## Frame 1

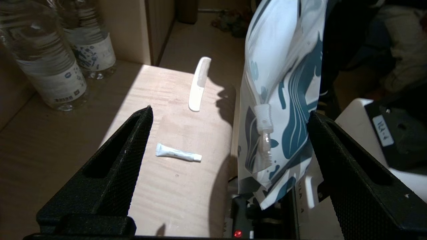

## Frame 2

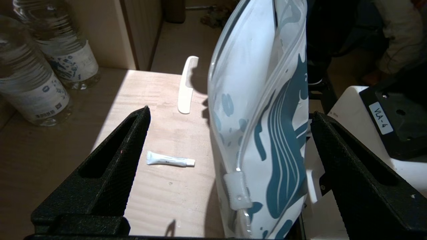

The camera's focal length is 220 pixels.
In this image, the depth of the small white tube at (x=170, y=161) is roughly 325 mm.
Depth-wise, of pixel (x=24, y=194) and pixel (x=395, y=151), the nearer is pixel (x=395, y=151).
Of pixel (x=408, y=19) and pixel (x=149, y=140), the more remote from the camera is pixel (x=408, y=19).
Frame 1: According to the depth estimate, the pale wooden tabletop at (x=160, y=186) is 311 mm from the camera.
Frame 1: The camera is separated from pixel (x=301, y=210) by 417 mm.
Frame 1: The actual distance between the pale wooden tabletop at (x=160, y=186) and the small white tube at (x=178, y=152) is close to 57 mm.
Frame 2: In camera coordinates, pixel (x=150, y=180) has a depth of 311 mm.
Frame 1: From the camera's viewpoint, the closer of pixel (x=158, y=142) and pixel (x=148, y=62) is pixel (x=158, y=142).
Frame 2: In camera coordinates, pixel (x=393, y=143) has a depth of 214 mm.
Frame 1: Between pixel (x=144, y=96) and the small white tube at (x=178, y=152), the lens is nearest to the small white tube at (x=178, y=152).
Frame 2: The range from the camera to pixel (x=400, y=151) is 206 mm.
